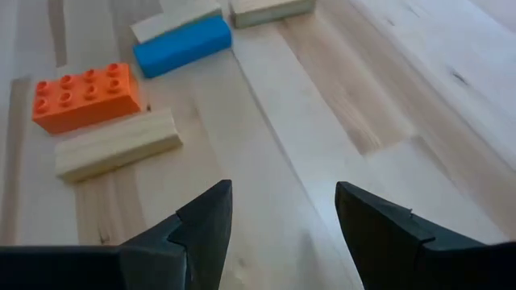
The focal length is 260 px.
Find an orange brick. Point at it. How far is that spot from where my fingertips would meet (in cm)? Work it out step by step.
Where the fingertips would meet: at (287, 191), depth ≈ 10.9 cm
Orange brick: at (81, 100), depth ≈ 17.3 cm
Ahead = object depth − fingertip depth = 17.3 − 10.9 = 6.4 cm
Right of the fingertips ≈ -13.1 cm
Down from the fingertips ≈ -5.0 cm
Distance = √(ahead² + right² + down²) = √(6.4² + (-13.1)² + (-5.0)²) = 15.4 cm
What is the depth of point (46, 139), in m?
0.18
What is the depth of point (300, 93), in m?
0.19
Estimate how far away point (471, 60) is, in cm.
20.1
